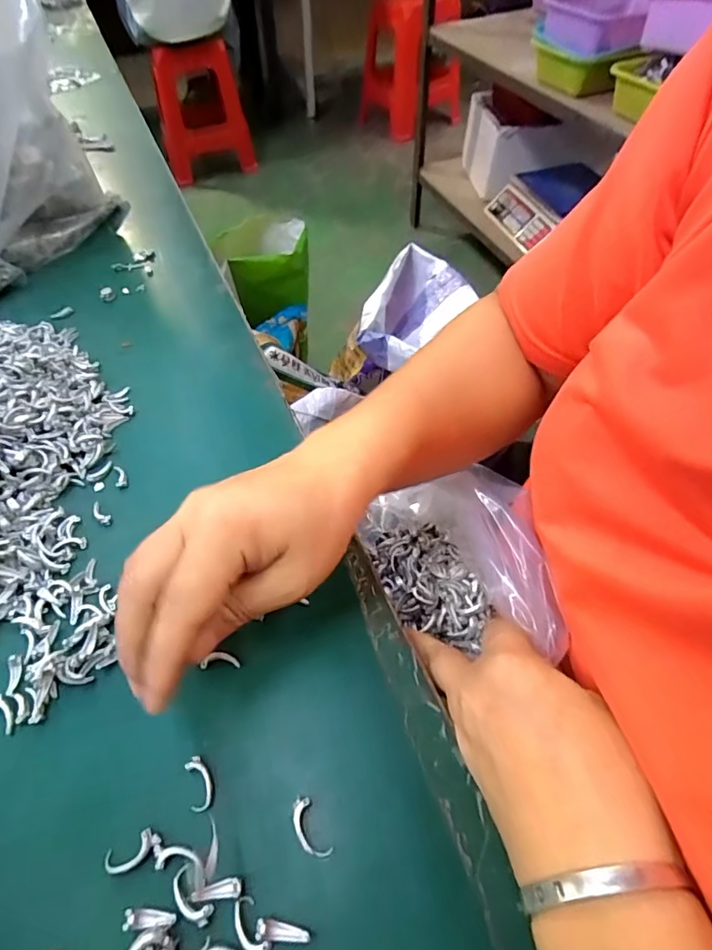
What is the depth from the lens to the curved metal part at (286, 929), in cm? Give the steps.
Opposite edges: (256, 926), (310, 941)
Physical size parallel to the image plane ≈ 2.1 cm
Size in pixels = √((310 - 256)² + (941 - 926)²) = 56 px
Focal length ≈ 490 px
Depth = focal length × physical size / size in pixels = 490 × 2.1 / 56 = 18.4 cm
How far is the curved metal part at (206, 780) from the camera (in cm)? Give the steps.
Opposite edges: (196, 755), (205, 812)
Physical size parallel to the image plane ≈ 2.6 cm
Size in pixels = √((205 - 196)² + (812 - 755)²) = 58 px
Depth = focal length × physical size / size in pixels = 490 × 2.6 / 58 = 22.0 cm
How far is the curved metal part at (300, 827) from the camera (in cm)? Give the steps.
Opposite edges: (297, 798), (326, 859)
Physical size parallel to the image plane ≈ 2.8 cm
Size in pixels = √((326 - 297)² + (859 - 798)²) = 68 px
Depth = focal length × physical size / size in pixels = 490 × 2.8 / 68 = 20.2 cm
